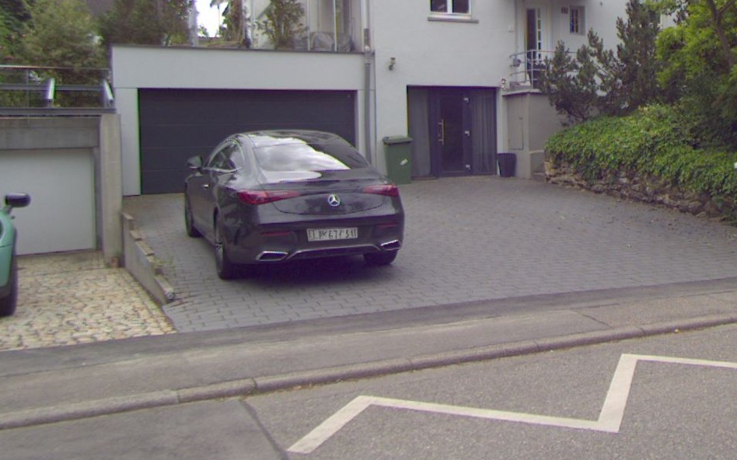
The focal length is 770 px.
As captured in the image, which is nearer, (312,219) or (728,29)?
(312,219)

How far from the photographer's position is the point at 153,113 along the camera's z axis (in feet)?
54.6

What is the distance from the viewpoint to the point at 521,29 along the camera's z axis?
1870 centimetres

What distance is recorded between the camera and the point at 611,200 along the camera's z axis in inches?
508

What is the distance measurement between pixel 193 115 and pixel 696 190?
409 inches

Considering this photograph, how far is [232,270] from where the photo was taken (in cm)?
797

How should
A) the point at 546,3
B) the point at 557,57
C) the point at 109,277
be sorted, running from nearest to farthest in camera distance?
the point at 109,277, the point at 557,57, the point at 546,3

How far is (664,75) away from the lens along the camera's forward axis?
12793 millimetres

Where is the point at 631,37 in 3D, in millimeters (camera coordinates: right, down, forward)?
(5701, -4003, 15742)

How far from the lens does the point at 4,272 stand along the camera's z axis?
7.35 metres

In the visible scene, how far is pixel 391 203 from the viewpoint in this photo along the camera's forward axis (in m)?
7.75

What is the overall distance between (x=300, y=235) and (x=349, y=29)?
12435 millimetres

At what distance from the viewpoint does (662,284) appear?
7085 millimetres

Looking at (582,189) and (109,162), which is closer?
(109,162)

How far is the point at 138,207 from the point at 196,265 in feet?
17.0

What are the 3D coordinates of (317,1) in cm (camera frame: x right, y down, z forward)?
(-144, -628, 2194)

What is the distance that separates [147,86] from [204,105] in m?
1.15

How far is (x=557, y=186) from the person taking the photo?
1465 centimetres

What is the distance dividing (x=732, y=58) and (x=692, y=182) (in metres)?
2.08

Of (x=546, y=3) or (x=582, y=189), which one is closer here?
(x=582, y=189)

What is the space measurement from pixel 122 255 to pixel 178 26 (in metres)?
6.57

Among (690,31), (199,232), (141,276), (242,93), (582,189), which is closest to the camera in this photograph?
(141,276)

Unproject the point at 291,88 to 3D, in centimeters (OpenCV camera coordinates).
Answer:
(-168, -304, 1738)
